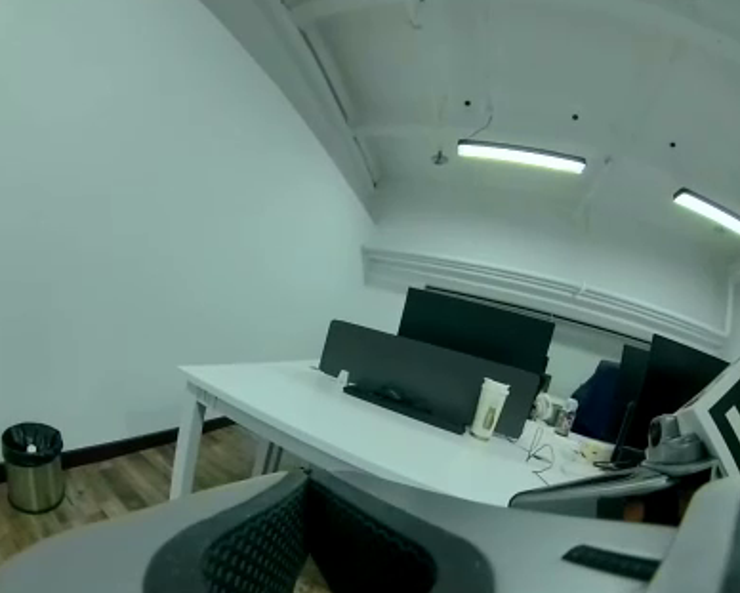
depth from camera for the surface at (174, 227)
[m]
Roughly 1.213 m from the viewpoint.

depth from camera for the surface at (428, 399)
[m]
Roughly 1.047 m from the viewpoint.

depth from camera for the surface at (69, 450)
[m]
Roughly 0.725 m from the viewpoint.

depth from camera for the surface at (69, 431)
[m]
Roughly 0.739 m from the viewpoint.

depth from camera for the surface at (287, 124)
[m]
Roughly 1.938 m from the viewpoint.

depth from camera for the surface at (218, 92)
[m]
Roughly 1.307 m from the viewpoint.

